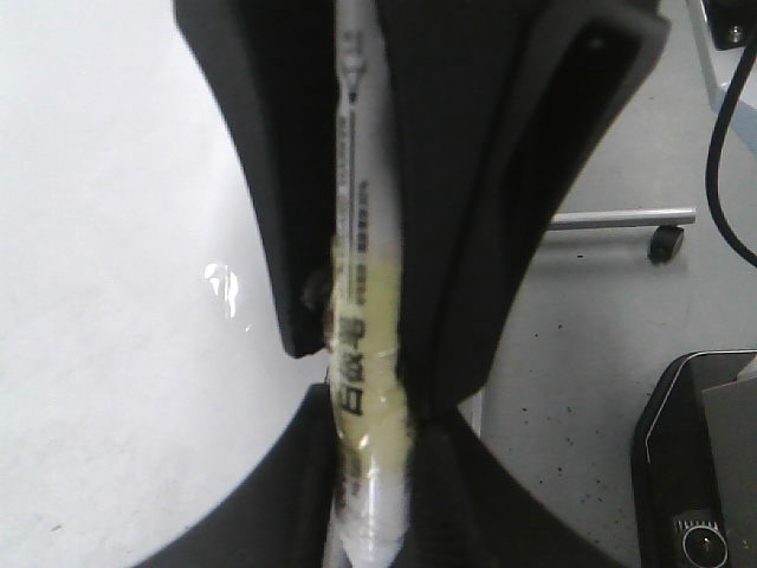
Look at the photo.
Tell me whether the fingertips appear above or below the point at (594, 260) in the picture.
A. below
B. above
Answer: A.
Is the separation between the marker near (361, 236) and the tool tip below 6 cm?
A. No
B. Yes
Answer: B.
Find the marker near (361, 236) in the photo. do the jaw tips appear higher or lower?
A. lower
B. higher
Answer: A.
